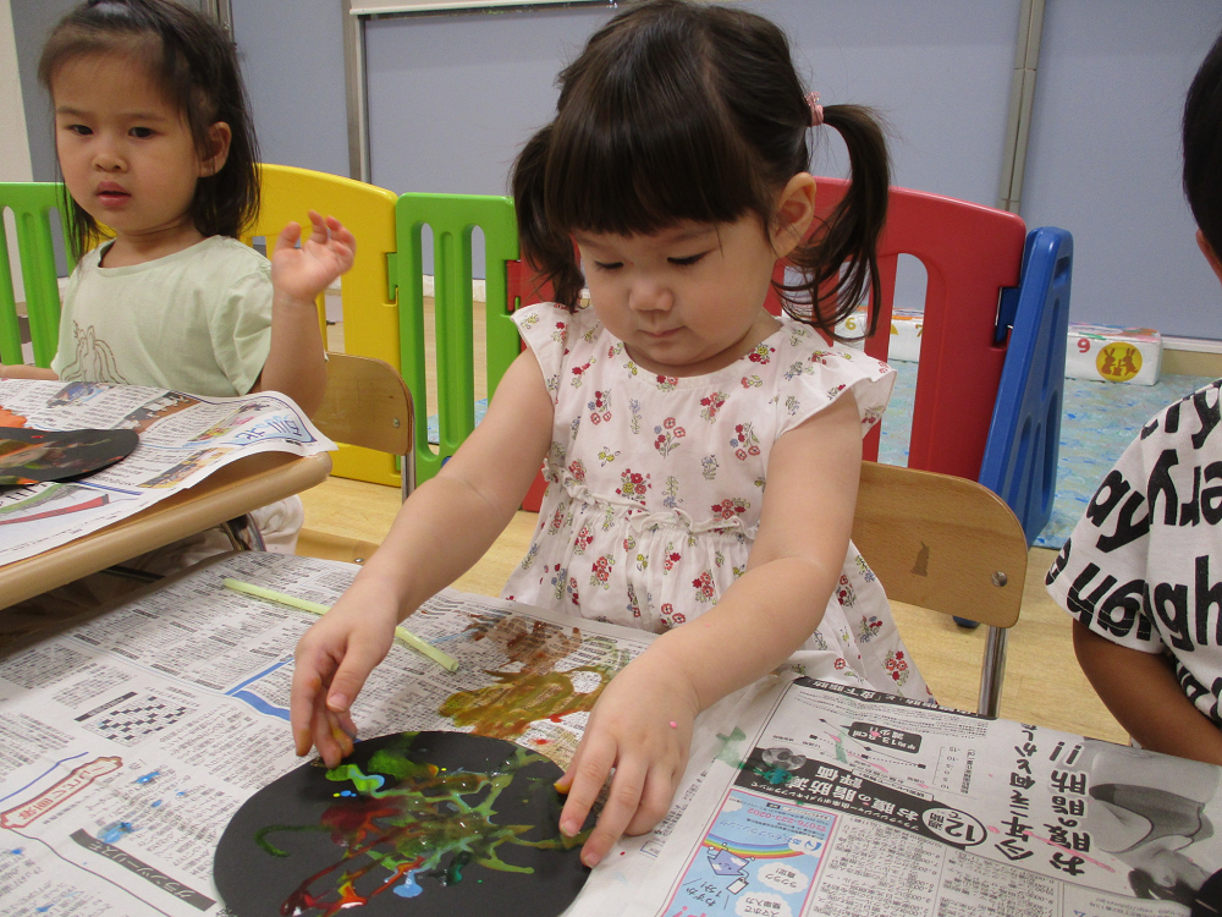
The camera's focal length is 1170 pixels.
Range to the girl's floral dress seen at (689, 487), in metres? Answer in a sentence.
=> The girl's floral dress seen at (689, 487) appears at a camera distance of 0.643 m.
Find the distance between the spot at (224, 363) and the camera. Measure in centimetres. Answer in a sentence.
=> Measured from the camera, the spot at (224, 363) is 80.9 cm away.
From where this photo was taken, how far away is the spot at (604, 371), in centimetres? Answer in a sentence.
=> Measured from the camera, the spot at (604, 371) is 65.9 cm away.
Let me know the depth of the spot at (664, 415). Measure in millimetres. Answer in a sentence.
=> The spot at (664, 415) appears at a camera distance of 643 mm.
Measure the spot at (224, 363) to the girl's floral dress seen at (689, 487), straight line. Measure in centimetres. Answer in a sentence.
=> Going straight from the spot at (224, 363) to the girl's floral dress seen at (689, 487) covers 36.3 cm.
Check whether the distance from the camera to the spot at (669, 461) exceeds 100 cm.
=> no
